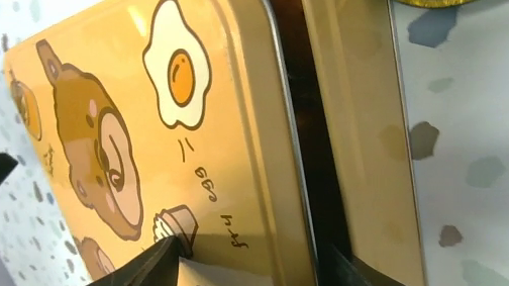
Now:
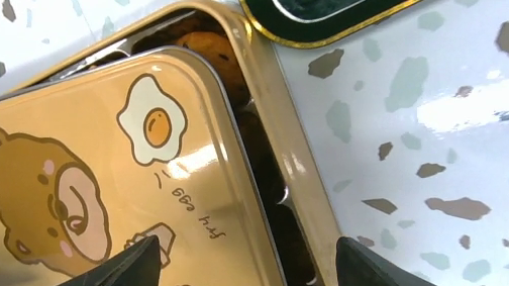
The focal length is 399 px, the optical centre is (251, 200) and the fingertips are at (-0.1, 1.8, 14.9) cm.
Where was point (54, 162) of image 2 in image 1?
[96, 103]
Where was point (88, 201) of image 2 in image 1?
[123, 157]
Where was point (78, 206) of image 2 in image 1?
[116, 160]
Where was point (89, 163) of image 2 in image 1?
[122, 111]
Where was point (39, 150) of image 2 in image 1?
[85, 86]
